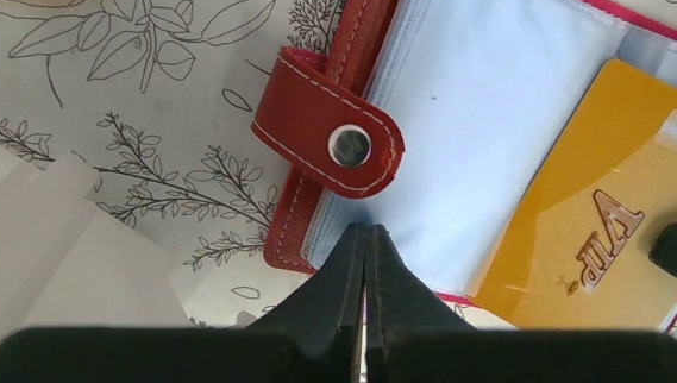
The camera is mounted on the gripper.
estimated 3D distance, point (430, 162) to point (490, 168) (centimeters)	1.9
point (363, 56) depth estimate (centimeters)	13.2
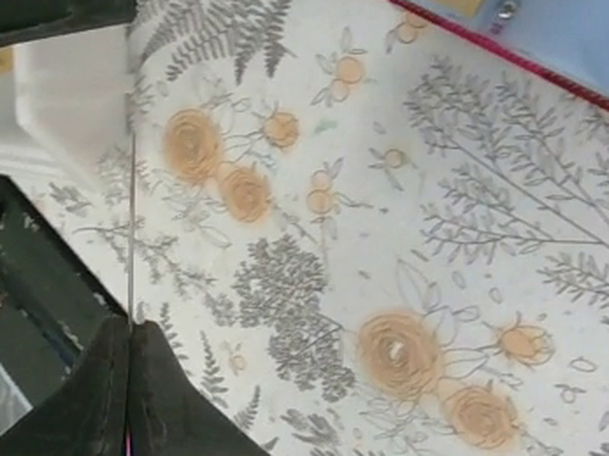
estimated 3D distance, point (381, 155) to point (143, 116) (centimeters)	14.2
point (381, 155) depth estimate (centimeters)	34.1
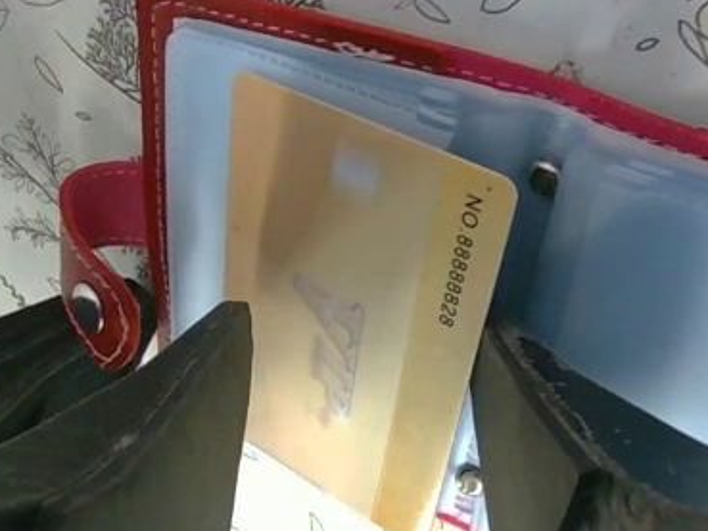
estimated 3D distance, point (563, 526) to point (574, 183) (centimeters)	5.5
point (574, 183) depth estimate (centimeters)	12.0
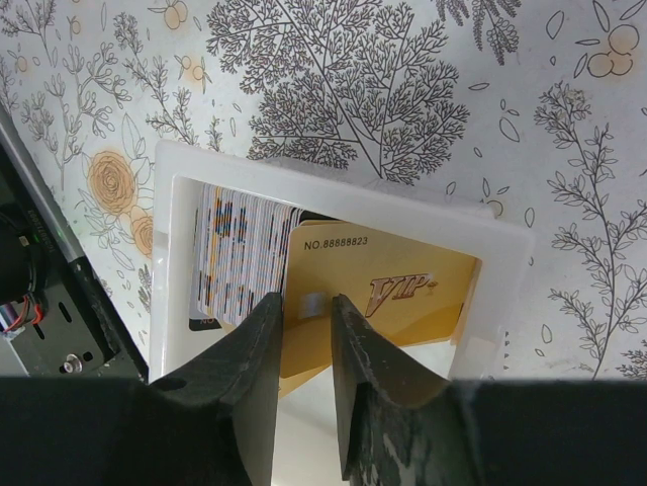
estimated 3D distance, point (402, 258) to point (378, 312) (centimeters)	2.2
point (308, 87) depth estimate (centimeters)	20.1
